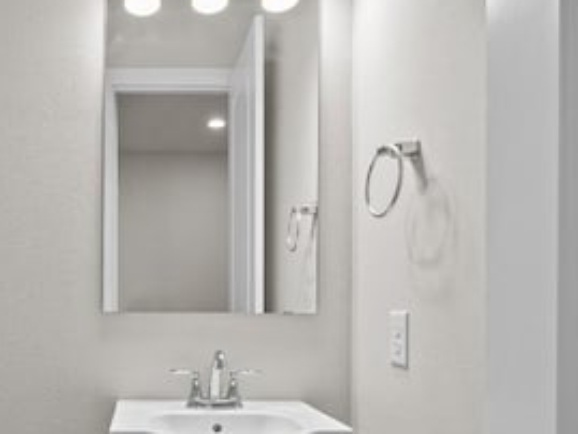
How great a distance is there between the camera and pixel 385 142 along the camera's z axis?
185 centimetres

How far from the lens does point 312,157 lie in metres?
2.10

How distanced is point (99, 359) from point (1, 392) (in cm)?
28

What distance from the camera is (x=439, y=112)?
1544 millimetres

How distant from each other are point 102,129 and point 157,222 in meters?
0.29

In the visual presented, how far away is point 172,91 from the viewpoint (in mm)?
2043

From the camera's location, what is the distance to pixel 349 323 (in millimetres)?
2078

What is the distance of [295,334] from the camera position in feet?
6.71

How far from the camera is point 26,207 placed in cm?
193

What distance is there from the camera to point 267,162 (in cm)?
205

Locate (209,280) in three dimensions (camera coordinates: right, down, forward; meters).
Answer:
(-0.22, 0.17, 2.02)

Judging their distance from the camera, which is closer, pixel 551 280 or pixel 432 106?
pixel 551 280

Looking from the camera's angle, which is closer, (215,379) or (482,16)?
(482,16)

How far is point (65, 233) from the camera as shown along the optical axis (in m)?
1.94

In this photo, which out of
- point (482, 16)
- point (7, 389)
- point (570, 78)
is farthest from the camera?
point (7, 389)

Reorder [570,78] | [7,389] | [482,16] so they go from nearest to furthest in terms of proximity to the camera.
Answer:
[570,78]
[482,16]
[7,389]

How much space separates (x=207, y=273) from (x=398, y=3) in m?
0.80

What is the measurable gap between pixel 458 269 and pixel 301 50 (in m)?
0.92

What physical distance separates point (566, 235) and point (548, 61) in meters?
0.18

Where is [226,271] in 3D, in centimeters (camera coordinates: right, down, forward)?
(-17, 15, 203)

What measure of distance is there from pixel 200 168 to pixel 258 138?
0.17 metres

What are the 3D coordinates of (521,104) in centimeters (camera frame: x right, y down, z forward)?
(25, -12, 91)

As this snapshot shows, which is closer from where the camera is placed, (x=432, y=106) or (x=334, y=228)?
(x=432, y=106)
